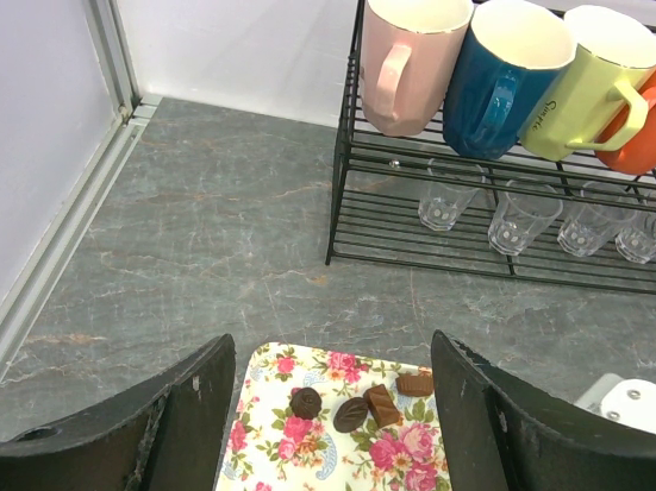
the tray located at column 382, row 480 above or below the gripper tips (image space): Below.
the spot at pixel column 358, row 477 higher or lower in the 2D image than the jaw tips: Lower.
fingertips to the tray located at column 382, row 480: 28.8 centimetres.
